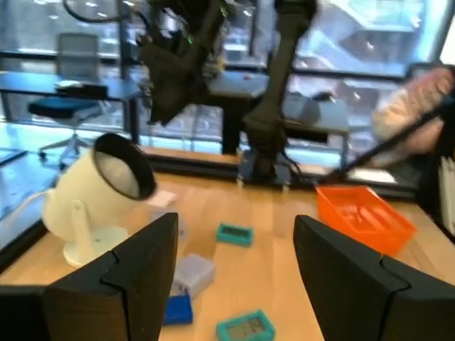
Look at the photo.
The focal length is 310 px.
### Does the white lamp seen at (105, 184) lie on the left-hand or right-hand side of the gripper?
left

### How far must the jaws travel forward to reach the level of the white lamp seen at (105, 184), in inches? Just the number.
10.0

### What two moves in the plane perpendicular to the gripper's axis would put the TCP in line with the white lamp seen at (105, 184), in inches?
left: 5.3, down: 3.4

